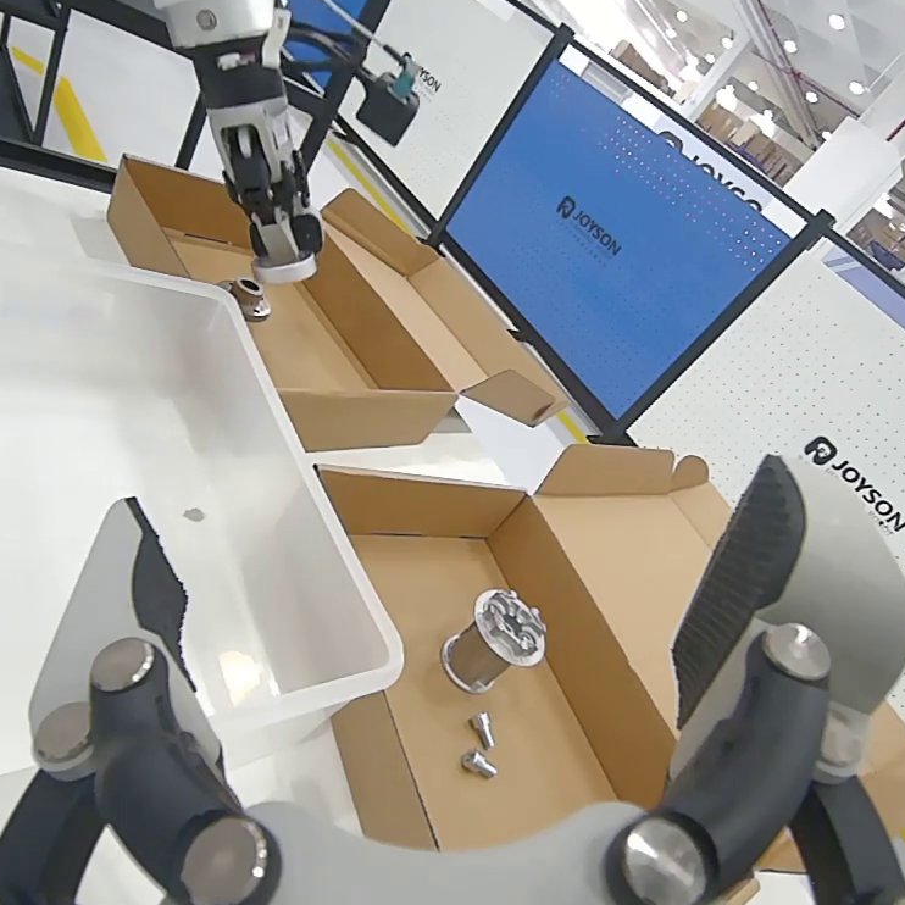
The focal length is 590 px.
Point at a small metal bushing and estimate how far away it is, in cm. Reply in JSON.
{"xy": [506, 636], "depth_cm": 36.4}
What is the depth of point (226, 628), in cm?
32.5
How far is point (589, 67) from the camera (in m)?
3.052
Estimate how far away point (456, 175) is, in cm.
352.9
